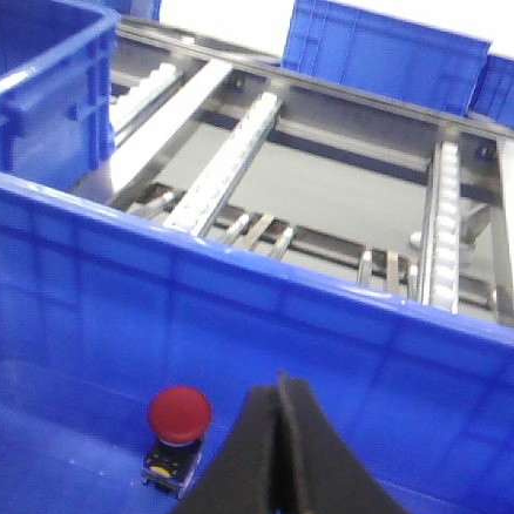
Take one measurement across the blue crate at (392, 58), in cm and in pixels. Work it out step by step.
Actual size: about 42.8 cm
Edge pixels: (288, 31), (477, 79)
Size in pixels = sqrt((477 - 288)^2 + (79 - 31)^2) = 195 px
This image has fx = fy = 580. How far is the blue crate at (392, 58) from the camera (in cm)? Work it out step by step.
Distance = focal length * actual size / size in pixels = 580 * 42.8 / 195 = 127.3 cm
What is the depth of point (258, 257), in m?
0.34
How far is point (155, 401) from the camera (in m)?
0.35
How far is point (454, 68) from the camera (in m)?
1.27
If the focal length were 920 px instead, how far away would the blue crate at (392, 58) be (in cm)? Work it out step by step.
Distance = focal length * actual size / size in pixels = 920 * 42.8 / 195 = 201.9 cm
